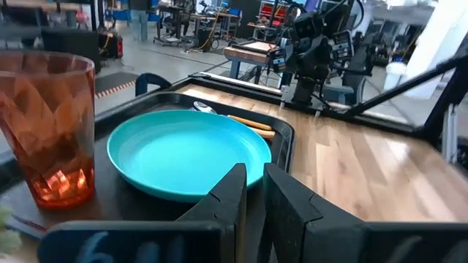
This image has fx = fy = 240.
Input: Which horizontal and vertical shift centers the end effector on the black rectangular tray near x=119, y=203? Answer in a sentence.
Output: To face the black rectangular tray head-on, the hand should translate 0.151 metres to the left and 0.121 metres down.
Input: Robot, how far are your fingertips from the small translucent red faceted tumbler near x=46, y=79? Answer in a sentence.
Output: The Euclidean distance from the gripper fingertips to the small translucent red faceted tumbler is 0.200 metres.
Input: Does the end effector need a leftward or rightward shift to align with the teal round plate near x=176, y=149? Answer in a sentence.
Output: In this image, the teal round plate sits on the gripper's left.
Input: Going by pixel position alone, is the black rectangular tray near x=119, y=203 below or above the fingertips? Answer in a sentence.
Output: The black rectangular tray near x=119, y=203 appears below the fingertips in the image.
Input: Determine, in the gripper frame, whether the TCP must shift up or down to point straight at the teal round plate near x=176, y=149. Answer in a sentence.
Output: To aim directly at the teal round plate near x=176, y=149, the end effector must shift, in its own frame, down.
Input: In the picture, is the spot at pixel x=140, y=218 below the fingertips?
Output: Yes.
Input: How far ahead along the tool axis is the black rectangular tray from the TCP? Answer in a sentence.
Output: For the fingertips to be even with the black rectangular tray, the arm must advance 0.142 metres.
